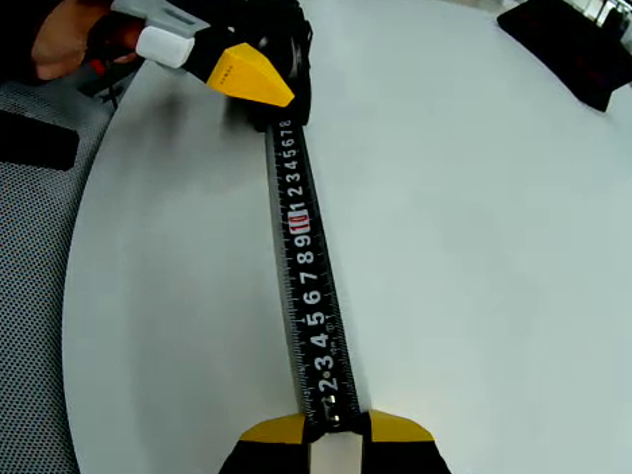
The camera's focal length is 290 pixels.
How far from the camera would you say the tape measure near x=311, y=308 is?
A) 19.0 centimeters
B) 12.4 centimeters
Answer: B
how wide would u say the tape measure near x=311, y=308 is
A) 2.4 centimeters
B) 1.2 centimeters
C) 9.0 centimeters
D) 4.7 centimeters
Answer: A
